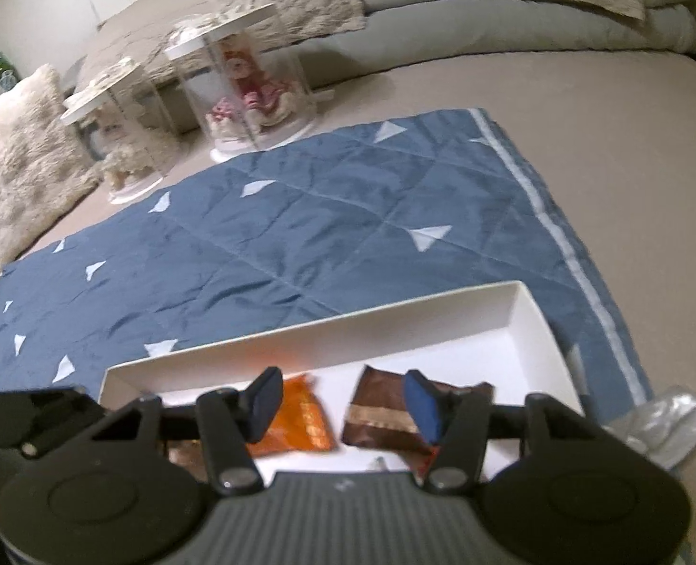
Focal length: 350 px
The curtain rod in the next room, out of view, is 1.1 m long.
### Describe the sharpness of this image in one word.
Soft

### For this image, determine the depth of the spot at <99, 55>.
About 56.0 cm

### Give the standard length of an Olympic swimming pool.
50 metres

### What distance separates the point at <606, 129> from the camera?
About 37.2 cm

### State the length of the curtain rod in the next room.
1.1 m

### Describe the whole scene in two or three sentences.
A black gripper reaches over an open white box holding a few small packets, including an orange one and a brown one. The box rests on a blue quilted cloth with white triangles, spread over a beige padded surface. Behind it are two clear display cases with small figures inside, a fluffy cushion and some grey padding.

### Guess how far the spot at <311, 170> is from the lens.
About 40.1 cm

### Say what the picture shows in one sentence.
A black gripper is held above a white open box of small packets on a blue quilted cloth patterned with white triangles.

